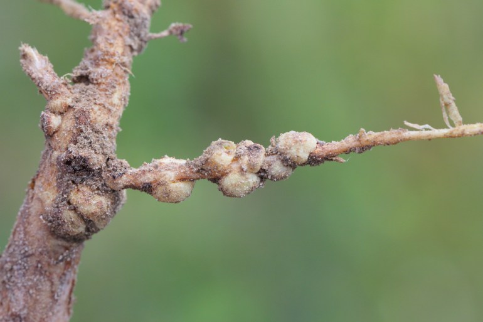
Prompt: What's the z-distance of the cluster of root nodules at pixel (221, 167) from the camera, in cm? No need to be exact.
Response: 7

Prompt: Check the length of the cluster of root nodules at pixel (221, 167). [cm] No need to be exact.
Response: 2

